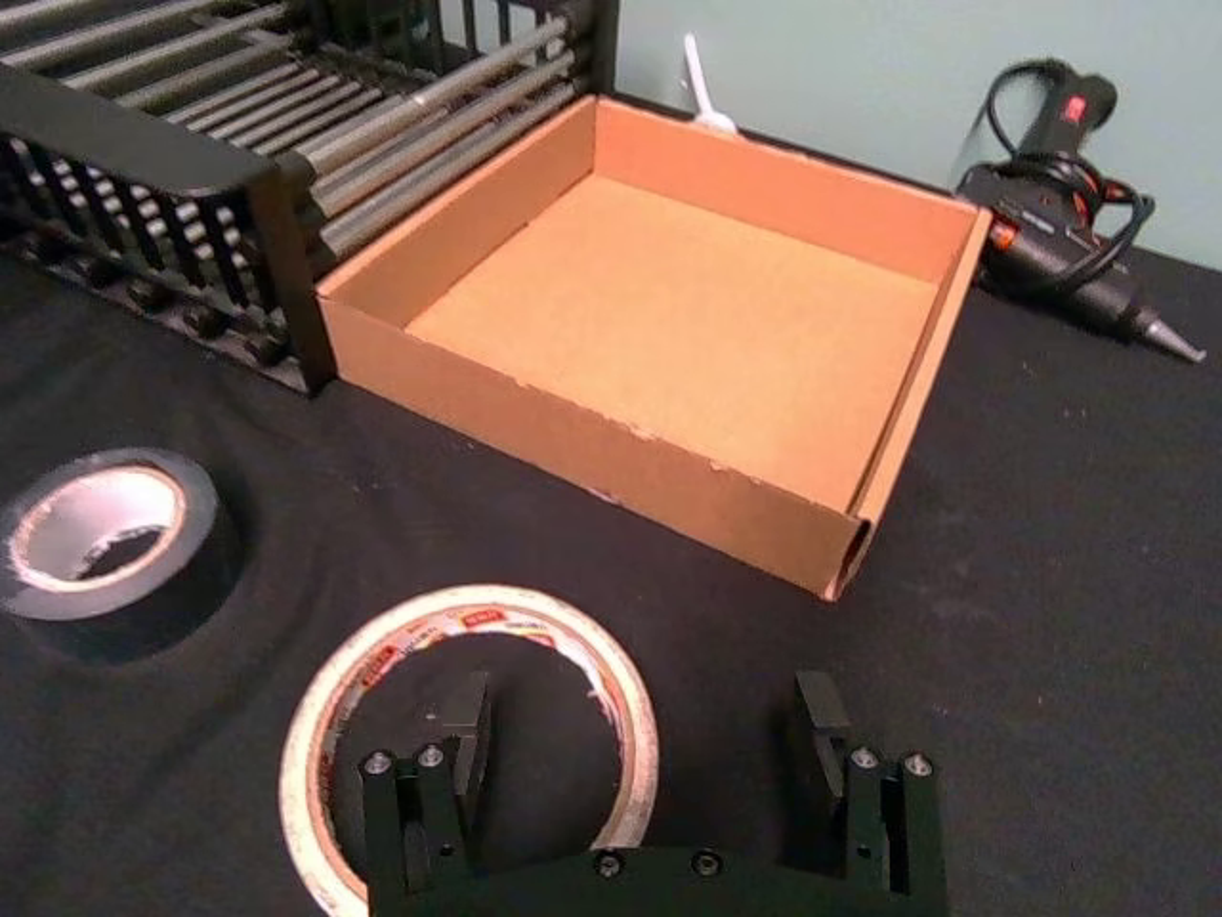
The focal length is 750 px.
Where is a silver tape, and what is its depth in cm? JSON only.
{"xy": [136, 608], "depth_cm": 19.3}
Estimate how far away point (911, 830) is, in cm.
14.2
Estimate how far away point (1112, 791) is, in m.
0.194
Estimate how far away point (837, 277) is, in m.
0.347
